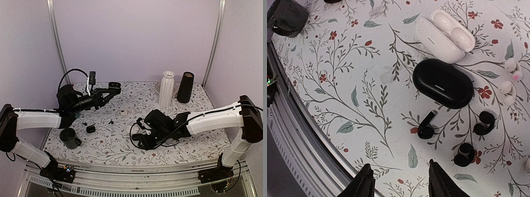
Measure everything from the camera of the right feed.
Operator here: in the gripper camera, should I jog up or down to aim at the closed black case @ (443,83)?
up
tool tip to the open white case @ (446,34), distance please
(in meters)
0.138
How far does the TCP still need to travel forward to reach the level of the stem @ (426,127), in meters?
0.055
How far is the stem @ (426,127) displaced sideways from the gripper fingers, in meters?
right 0.028
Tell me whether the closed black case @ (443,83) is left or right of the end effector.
right
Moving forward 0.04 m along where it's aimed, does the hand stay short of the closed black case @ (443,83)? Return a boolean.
True
